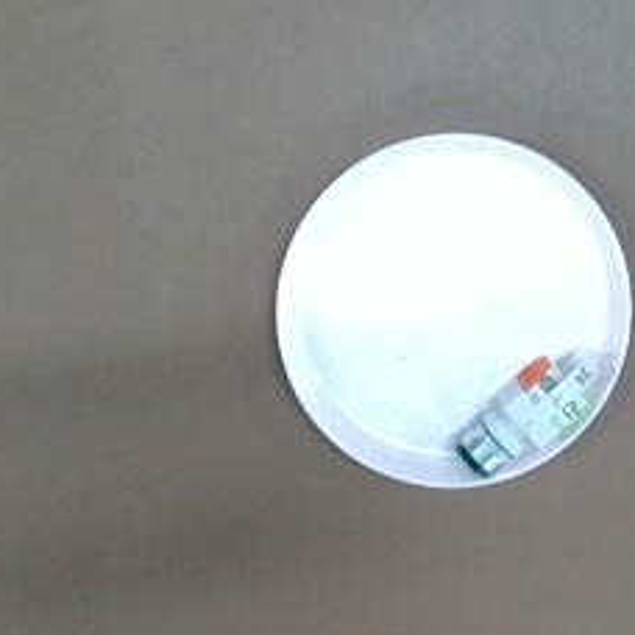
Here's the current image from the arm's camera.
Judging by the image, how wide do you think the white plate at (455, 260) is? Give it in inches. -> 7.3 inches
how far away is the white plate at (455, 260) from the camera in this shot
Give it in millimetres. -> 569 millimetres
